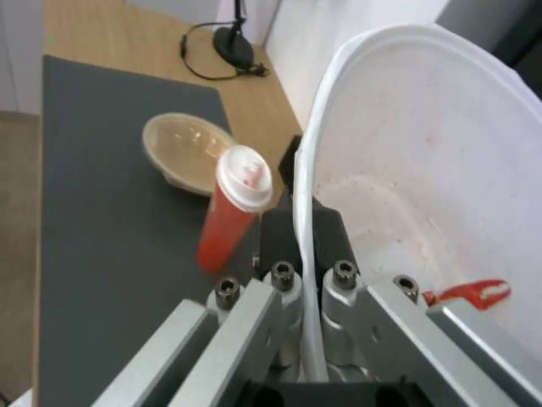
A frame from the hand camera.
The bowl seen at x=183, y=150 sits 58.5 cm from the camera.
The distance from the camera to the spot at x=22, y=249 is 100.2 cm.
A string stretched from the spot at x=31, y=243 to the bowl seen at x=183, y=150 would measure 87.0 cm.
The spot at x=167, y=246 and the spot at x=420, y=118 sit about 44.0 cm from each other.
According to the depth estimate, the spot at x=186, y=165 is 58.6 cm from the camera.
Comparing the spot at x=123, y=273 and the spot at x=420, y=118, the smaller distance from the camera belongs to the spot at x=420, y=118.
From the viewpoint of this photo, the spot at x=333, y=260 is 9.9 cm away.
